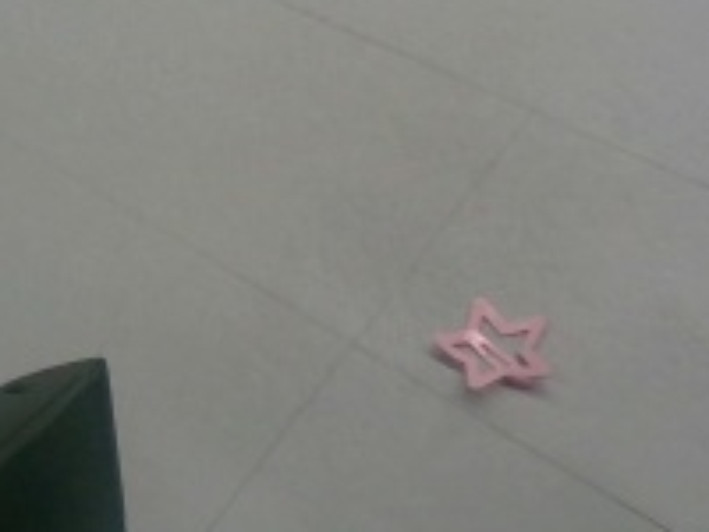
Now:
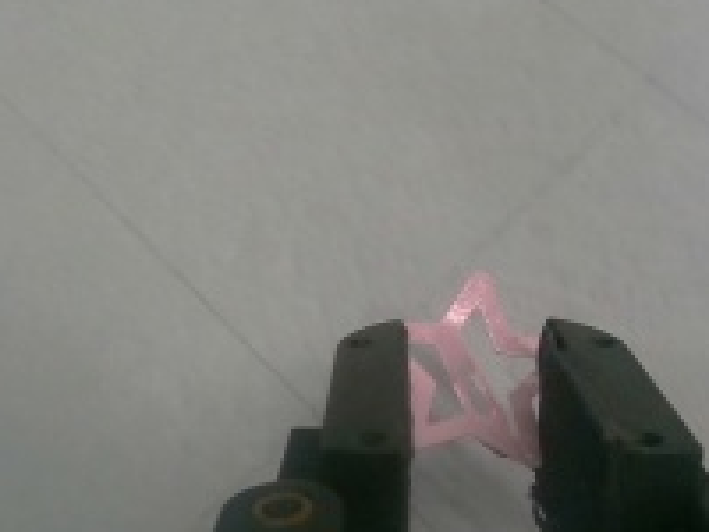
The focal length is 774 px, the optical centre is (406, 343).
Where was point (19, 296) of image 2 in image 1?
[140, 315]
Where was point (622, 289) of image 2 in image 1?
[545, 238]
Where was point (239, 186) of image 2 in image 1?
[278, 222]
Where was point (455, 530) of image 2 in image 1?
[468, 402]
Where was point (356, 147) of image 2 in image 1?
[352, 186]
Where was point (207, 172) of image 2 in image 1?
[255, 218]
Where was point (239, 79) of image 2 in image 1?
[265, 160]
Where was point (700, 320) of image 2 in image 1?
[601, 247]
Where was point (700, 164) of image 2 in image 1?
[579, 157]
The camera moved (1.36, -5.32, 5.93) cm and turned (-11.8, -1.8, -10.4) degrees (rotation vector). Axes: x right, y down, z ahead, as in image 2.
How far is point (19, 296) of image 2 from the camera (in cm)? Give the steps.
Match in image 1: (140, 315)
Lens distortion: small
Without the rotation = (140, 315) rotated by (11.8, 1.8, 10.4) degrees = (182, 106)
Disparity in y = 106 - 296 = -190 px
Pixels from centre = 106 - 343 = -237 px
Depth = (focal length · move down - pixels from centre · move ahead) / disparity = (774 · (-5.32) - (-237) · 5.93) / (-190) = (-4117.68 - (-1405.41)) / (-190) = -2712.27 / (-190) = 14.3 cm
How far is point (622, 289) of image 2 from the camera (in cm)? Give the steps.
Match in image 1: (545, 238)
Lens distortion: small
Without the rotation = (545, 238) rotated by (11.8, 1.8, 10.4) degrees = (610, 99)
Disparity in y = 99 - 289 = -190 px
Pixels from centre = 99 - 343 = -244 px
Depth = (focal length · move down - pixels from centre · move ahead) / disparity = (774 · (-5.32) - (-244) · 5.93) / (-190) = (-4117.68 - (-1446.92)) / (-190) = -2670.76 / (-190) = 14.1 cm
